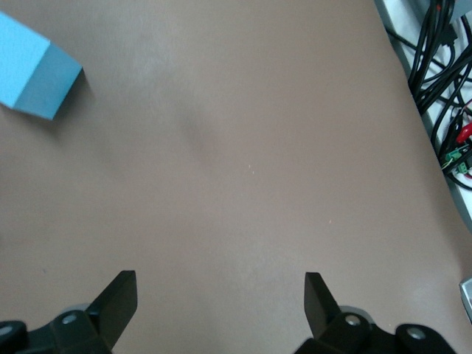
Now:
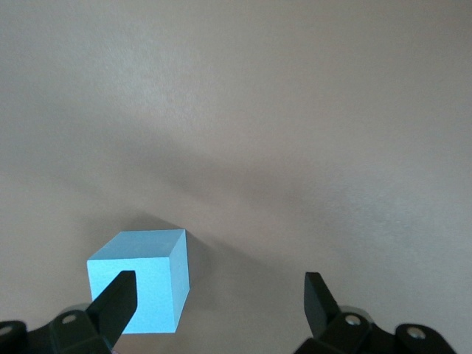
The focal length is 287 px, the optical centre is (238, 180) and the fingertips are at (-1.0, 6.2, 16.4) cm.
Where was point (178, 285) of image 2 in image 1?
[43, 88]
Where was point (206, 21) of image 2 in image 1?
out of view
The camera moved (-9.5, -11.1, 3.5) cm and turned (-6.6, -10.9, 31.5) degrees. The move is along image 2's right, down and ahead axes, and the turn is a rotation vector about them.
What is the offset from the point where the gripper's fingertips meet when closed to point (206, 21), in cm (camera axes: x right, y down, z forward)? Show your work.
Match in image 1: out of view, so can't triangulate
Depth ≈ 23.3 cm
Right of the camera = (x - centre x) · depth / focal length = (206 - 238) · 23.3 / 287 = -2.6 cm
Down from the camera = (y - centre y) · depth / focal length = (21 - 180) · 23.3 / 287 = -12.9 cm
From the fingertips = (right, down, depth) - fingertips = (-2.6, -12.9, 23.3) - (-1.0, 6.2, 16.4) = (-1.6, -19.1, 6.9) cm
Between the fingers? no
